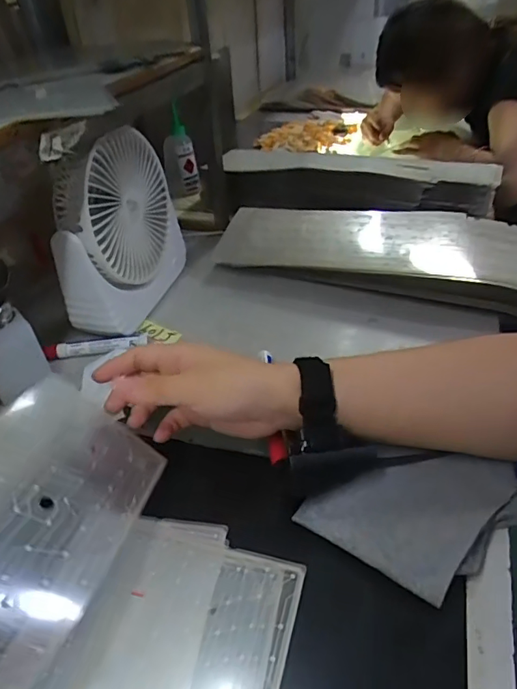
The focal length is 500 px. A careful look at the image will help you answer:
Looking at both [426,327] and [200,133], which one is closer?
[426,327]

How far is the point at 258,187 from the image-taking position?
2.644ft

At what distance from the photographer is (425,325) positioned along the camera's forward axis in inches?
21.74

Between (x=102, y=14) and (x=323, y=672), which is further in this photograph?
(x=102, y=14)

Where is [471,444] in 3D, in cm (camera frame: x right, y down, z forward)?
(16.4, 7.7, 38.3)

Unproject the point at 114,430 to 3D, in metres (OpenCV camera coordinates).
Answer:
(-0.112, 0.067, 0.384)

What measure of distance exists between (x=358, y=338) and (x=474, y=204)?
0.315 m

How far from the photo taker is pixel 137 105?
66.1 centimetres

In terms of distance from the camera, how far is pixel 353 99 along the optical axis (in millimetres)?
1499

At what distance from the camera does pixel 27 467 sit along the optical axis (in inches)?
12.09

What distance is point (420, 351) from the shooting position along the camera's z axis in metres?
0.404

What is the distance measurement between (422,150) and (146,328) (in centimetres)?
82.9

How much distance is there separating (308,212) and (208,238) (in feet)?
0.523

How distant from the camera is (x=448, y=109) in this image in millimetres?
1228

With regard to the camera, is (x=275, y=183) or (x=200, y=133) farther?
(x=275, y=183)

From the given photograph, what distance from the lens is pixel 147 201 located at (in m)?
0.569

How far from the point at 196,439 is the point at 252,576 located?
13.2 cm

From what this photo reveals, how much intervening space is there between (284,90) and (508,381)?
4.652 feet

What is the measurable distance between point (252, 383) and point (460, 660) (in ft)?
0.692

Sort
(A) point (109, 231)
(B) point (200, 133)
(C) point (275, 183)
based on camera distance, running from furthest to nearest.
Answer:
(C) point (275, 183) > (B) point (200, 133) > (A) point (109, 231)

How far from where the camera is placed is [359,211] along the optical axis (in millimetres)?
655

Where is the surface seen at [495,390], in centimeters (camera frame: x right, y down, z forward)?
(18.1, 3.5, 37.9)

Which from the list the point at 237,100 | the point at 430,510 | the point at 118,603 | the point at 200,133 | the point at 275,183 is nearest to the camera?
the point at 118,603
